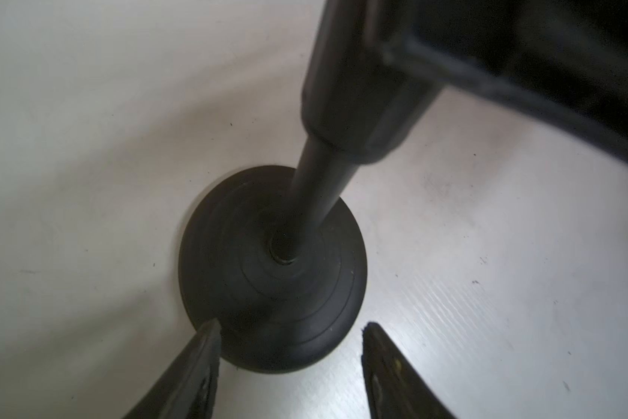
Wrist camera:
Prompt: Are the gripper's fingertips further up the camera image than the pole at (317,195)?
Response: no

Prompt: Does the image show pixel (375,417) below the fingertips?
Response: yes

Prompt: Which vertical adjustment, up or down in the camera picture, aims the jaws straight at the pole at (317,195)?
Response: up

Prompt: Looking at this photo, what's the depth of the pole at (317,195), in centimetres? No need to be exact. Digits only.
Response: 8

